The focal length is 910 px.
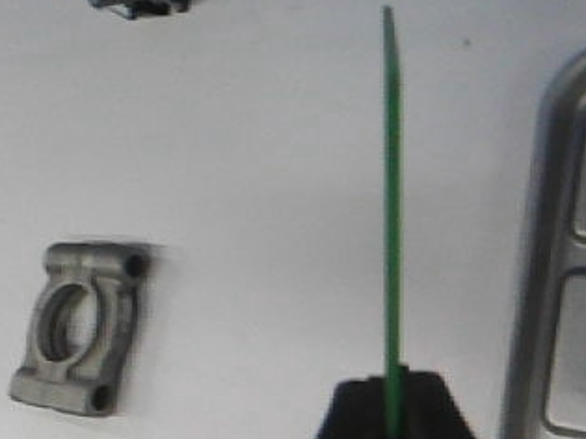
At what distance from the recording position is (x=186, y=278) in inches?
11.36

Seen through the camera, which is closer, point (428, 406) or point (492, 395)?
point (428, 406)

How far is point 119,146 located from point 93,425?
0.309 ft

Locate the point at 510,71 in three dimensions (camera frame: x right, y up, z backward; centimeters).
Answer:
(5.7, 3.9, -23.7)

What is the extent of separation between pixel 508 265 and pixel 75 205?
0.552ft

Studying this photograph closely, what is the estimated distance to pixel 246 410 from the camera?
10.29 inches

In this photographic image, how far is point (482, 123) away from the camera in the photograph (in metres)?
0.239

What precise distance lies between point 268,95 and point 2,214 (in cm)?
12.5

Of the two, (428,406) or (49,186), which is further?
(49,186)

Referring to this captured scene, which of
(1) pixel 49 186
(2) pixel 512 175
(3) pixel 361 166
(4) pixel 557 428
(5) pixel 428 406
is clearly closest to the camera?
(5) pixel 428 406

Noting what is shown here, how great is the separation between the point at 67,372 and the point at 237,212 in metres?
0.072

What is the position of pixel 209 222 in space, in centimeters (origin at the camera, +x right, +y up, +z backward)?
(-2.6, -0.1, -28.9)

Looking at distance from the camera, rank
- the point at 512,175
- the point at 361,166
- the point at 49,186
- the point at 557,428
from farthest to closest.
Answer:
the point at 49,186 > the point at 361,166 > the point at 512,175 > the point at 557,428

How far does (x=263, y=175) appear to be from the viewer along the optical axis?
0.281 meters

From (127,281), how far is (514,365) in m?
0.133

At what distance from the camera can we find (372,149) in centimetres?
25.9

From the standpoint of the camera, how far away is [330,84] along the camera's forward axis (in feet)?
0.899

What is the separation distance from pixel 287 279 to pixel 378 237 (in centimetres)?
3.2

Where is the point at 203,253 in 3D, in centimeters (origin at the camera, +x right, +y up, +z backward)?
(-2.7, -1.1, -28.8)

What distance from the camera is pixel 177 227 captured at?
297 mm

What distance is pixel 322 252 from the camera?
0.260m

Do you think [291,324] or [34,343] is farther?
[34,343]

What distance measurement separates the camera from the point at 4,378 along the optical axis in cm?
32.8
